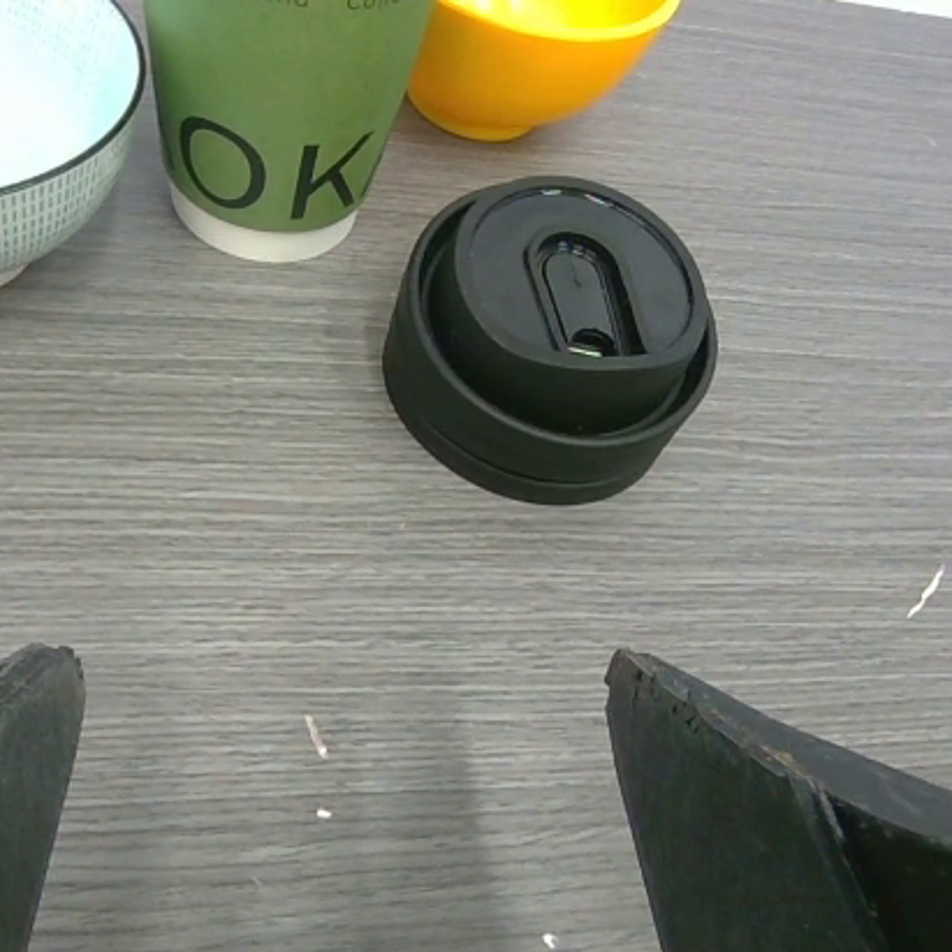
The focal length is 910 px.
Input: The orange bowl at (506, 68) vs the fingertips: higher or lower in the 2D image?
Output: higher
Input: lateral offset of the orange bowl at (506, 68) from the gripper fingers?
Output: right 4.9 centimetres
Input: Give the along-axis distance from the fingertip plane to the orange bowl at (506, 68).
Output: 21.7 centimetres
